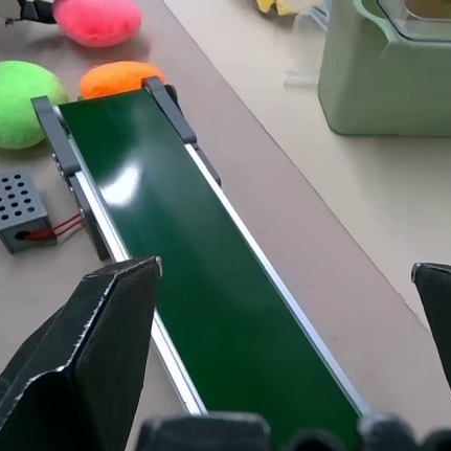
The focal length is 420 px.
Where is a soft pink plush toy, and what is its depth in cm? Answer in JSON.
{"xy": [95, 23], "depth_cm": 43.7}
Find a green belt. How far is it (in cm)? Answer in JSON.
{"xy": [247, 351], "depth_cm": 24.7}
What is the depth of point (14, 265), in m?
0.318
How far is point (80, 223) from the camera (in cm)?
35.0
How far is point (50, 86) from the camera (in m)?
0.379
